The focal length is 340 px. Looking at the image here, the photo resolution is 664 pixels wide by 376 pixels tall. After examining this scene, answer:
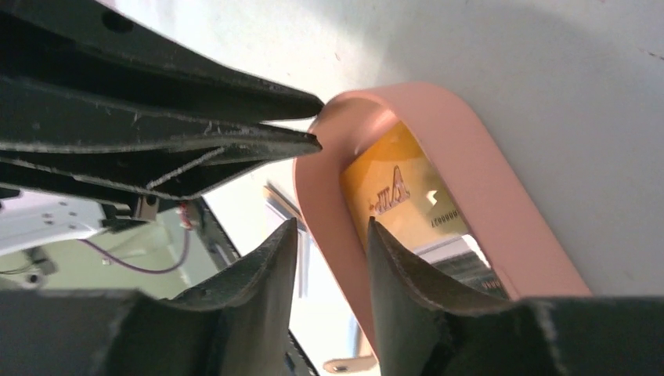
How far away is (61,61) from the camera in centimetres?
11.4

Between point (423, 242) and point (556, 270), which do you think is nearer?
point (556, 270)

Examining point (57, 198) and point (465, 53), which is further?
point (57, 198)

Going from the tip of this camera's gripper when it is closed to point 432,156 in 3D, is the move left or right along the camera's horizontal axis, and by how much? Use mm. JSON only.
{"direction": "right", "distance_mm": 34}

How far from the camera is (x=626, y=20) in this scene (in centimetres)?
9.4

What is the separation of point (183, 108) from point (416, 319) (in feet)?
0.41

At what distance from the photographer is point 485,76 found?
0.13 m

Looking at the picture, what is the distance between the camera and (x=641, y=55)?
0.308 feet

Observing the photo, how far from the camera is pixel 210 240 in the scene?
1.856 ft

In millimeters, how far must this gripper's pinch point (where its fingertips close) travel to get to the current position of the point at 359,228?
38

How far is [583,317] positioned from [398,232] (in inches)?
5.16

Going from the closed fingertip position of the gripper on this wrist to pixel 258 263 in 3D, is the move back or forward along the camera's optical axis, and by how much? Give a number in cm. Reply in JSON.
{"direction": "back", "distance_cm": 5.6}

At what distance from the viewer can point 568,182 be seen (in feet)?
0.39

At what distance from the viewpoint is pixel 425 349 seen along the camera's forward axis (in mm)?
56

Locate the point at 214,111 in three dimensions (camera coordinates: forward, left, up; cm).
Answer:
(14.4, 5.1, 3.3)

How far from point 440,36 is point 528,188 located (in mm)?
71

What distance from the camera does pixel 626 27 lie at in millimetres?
94

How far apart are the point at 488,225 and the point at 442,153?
1.09 inches

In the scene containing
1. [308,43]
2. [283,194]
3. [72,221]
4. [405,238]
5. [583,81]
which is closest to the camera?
[583,81]

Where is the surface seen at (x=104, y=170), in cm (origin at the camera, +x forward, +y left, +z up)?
(13.0, 9.0, 0.7)

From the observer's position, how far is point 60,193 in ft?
0.44

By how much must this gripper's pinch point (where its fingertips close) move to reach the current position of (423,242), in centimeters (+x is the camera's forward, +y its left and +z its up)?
(0.2, -4.1, -0.7)

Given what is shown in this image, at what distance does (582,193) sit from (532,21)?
0.201 feet

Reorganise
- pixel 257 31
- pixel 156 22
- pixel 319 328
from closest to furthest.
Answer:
pixel 257 31 < pixel 319 328 < pixel 156 22

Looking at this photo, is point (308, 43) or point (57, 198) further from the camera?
point (57, 198)

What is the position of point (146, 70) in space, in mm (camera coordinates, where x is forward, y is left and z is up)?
(119, 67, 42)

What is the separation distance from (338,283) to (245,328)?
0.12m
